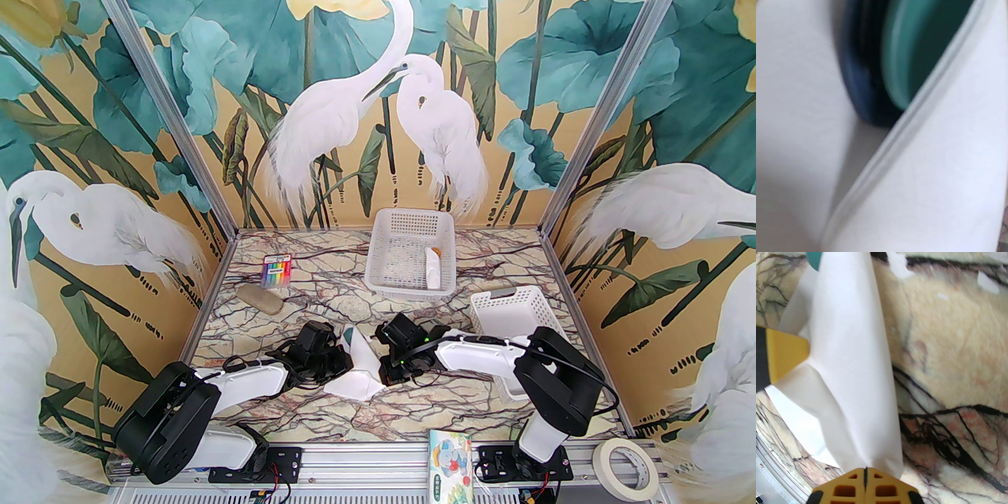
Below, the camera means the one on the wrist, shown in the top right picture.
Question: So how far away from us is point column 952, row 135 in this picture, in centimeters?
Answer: 9.2

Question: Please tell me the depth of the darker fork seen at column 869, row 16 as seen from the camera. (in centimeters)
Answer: 7.4

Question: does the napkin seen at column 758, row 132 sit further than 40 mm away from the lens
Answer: Yes.

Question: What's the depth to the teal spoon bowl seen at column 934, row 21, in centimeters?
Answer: 7.8

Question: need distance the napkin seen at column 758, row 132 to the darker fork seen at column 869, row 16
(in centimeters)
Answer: 3.5

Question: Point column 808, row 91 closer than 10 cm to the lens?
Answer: Yes.

